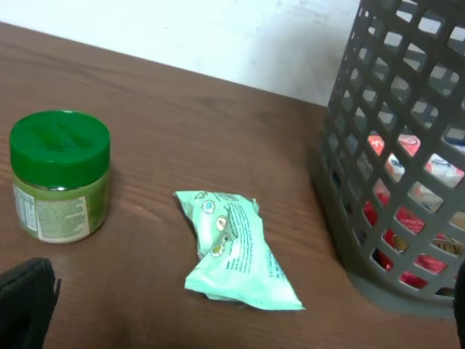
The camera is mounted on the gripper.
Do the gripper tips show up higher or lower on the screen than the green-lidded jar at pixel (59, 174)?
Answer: Lower.
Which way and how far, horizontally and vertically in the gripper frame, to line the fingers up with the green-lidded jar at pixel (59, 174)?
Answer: Left: 10.7 centimetres and down: 4.0 centimetres.
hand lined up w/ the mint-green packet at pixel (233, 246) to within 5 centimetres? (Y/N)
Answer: N.
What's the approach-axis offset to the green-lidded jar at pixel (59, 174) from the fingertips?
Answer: ~12.9 centimetres.
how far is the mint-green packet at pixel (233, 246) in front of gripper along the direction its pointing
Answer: ~12.2 centimetres.
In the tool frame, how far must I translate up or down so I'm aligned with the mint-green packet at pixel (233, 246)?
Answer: Down: 9.4 centimetres.
